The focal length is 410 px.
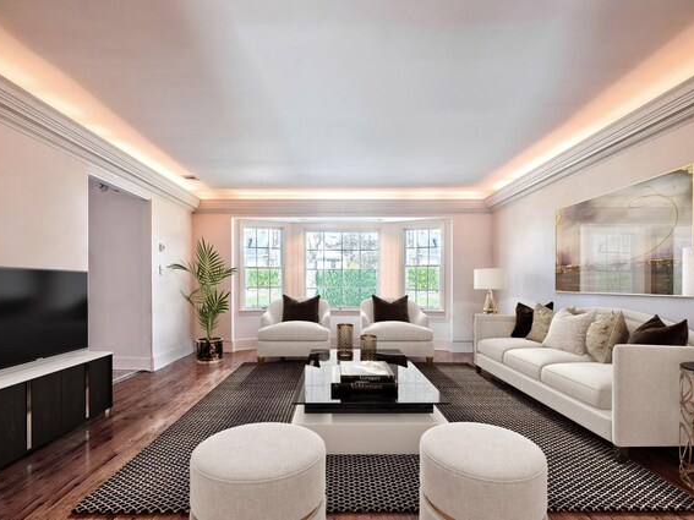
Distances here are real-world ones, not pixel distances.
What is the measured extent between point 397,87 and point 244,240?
4.63 meters

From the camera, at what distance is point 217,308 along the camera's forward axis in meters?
5.91

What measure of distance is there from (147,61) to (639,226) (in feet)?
12.9

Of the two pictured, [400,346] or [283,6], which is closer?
[283,6]

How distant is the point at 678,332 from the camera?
8.94 feet

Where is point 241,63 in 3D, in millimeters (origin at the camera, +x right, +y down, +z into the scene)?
(-672, -1254, 2591)

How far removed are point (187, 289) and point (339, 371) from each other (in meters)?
3.84

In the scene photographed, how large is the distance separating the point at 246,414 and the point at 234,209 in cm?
390

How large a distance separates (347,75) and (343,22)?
22.7 inches

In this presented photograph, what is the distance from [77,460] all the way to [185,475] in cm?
83

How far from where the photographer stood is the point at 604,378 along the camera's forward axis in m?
2.79

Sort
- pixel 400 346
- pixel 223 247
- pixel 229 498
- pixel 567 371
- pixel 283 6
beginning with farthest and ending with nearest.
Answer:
1. pixel 223 247
2. pixel 400 346
3. pixel 567 371
4. pixel 283 6
5. pixel 229 498

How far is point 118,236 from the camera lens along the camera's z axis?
5148mm

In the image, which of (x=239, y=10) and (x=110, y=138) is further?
(x=110, y=138)

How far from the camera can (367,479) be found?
2.31m

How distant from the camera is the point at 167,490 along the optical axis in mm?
2161

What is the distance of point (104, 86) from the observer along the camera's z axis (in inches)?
113

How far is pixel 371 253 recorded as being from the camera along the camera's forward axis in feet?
24.2

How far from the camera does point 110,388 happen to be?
3.40 meters

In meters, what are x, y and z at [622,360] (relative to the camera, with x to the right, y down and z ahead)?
(1.68, 0.61, 2.55)

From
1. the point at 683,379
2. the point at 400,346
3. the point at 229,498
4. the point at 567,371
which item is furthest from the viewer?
the point at 400,346

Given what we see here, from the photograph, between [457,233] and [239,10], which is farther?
[457,233]

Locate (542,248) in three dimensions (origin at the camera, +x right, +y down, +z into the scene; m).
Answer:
(2.40, -0.14, 5.09)
